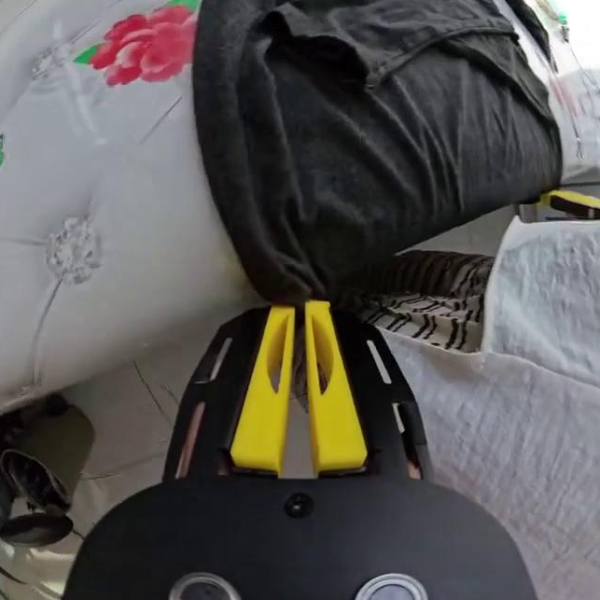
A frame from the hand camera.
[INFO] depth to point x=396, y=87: 0.15 m
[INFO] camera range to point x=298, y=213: 0.14 m
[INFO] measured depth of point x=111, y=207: 0.11 m
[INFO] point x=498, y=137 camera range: 0.20 m
